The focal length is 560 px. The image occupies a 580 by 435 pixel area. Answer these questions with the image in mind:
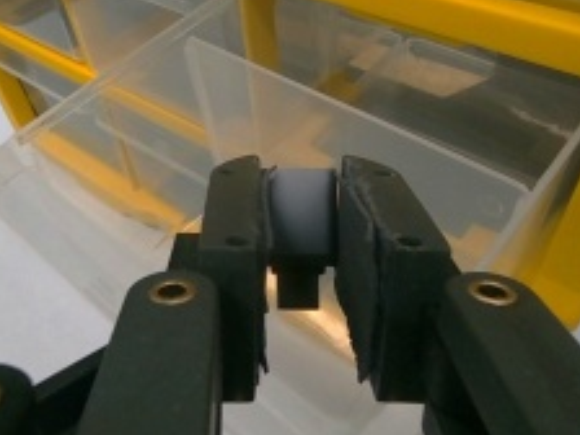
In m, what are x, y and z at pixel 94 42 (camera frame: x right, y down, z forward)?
(-0.099, -0.089, 0.275)

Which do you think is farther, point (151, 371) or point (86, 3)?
point (86, 3)

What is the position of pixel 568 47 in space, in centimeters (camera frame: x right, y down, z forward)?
(6.4, -3.9, 13.1)

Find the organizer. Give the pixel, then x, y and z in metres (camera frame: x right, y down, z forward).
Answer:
(431,3), at (0.036, -0.055, 0.146)

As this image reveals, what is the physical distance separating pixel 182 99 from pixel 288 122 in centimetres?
4.2

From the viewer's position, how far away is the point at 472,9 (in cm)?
14.0

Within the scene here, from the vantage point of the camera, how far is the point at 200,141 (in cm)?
20.5

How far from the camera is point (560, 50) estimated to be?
13.3 cm

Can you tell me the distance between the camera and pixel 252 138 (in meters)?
0.188

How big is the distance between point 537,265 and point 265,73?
10.1 centimetres

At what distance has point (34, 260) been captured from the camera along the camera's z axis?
369 mm

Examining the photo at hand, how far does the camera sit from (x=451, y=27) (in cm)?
14.6

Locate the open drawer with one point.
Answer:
[381,125]

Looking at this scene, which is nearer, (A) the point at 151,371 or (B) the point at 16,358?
(A) the point at 151,371

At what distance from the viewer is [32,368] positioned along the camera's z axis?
12.46 inches

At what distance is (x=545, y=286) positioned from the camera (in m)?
0.181

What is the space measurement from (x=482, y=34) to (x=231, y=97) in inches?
3.05

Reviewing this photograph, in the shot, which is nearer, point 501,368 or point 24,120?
point 501,368

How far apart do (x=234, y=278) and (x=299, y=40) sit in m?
0.156
